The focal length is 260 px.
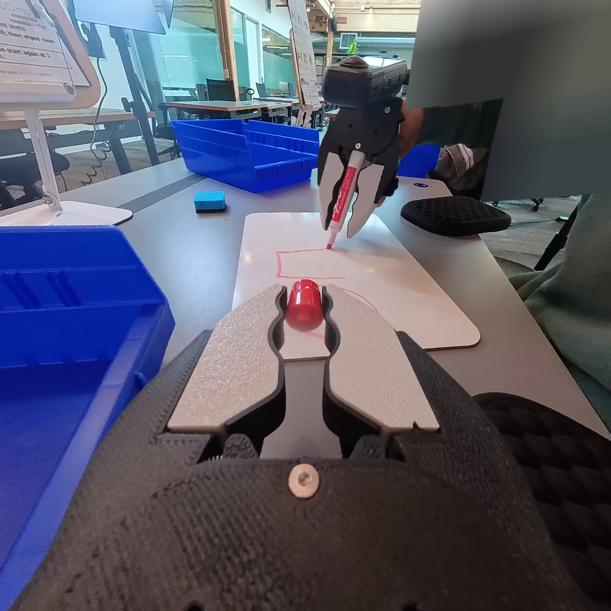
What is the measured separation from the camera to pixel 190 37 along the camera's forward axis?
4718 mm

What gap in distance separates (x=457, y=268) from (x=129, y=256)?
0.351 m

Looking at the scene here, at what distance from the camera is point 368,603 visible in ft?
0.121

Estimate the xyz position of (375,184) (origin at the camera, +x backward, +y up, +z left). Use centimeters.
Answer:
(-30.1, 14.3, -8.2)

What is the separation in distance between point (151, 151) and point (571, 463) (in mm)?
1055

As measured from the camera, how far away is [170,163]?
0.713 meters

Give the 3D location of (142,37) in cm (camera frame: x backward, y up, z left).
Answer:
(-446.7, 466.6, 284.7)

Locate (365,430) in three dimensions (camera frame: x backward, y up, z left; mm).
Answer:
(-66, -32, -15)

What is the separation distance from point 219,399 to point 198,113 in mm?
3946

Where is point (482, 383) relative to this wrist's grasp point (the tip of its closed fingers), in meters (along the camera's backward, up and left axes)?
(-0.053, -0.069, -0.137)

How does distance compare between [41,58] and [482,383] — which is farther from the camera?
[41,58]

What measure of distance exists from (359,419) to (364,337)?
3.2 cm

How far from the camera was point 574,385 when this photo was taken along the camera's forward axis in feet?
0.651

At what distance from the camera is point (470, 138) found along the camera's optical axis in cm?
34.4

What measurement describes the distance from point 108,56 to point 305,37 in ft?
17.616

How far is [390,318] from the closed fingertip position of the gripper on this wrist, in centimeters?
13.6

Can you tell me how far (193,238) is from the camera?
14.45 inches

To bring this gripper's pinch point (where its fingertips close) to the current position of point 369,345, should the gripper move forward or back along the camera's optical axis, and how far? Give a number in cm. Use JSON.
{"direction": "back", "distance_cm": 5.6}

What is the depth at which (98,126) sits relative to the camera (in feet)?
5.477

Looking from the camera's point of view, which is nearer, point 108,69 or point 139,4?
point 139,4

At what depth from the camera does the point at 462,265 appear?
33.6 cm

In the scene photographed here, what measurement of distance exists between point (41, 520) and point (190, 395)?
0.077 meters

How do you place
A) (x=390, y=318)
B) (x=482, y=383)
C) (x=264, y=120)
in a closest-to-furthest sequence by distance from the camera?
(x=482, y=383), (x=390, y=318), (x=264, y=120)

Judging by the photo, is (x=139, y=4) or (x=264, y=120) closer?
(x=139, y=4)

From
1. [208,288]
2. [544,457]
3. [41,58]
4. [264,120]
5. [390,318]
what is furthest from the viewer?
[264,120]

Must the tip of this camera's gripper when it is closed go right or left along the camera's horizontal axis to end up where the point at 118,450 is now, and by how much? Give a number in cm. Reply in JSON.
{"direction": "left", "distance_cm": 4.2}

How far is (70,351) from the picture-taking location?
0.623ft
